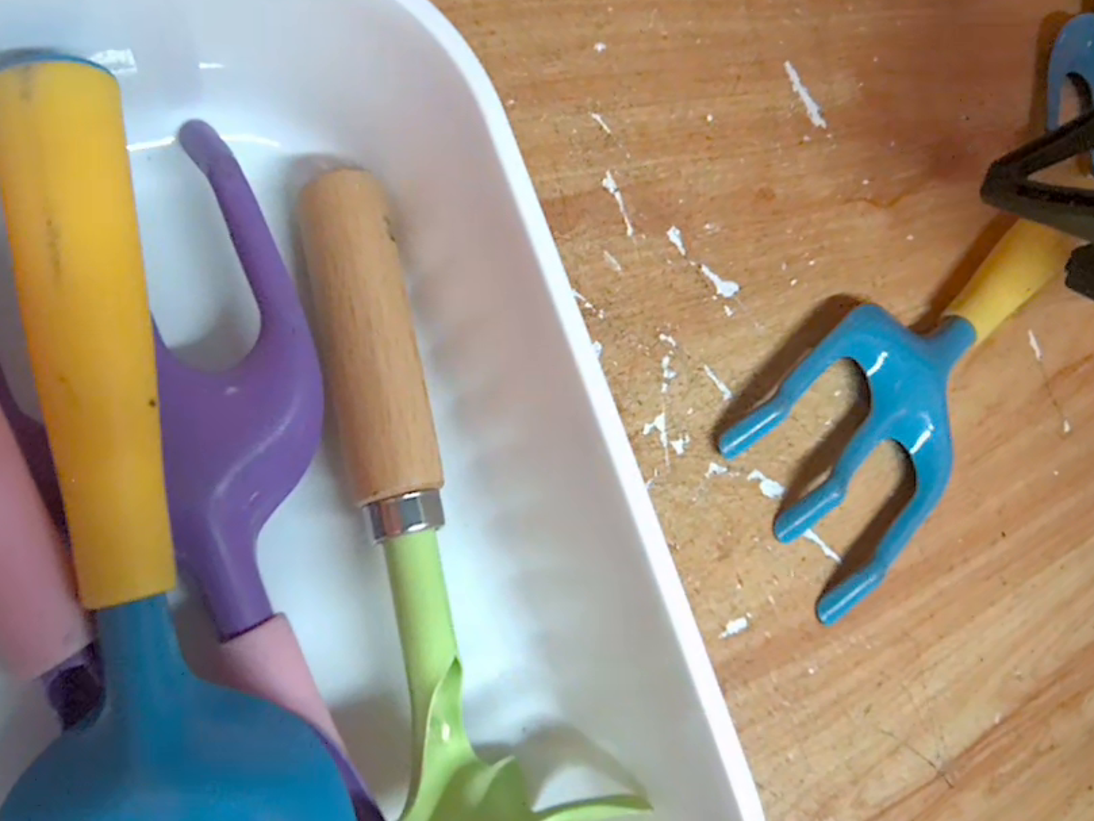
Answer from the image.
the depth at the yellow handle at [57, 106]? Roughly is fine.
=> 7 in
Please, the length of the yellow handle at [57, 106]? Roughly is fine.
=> 4 in
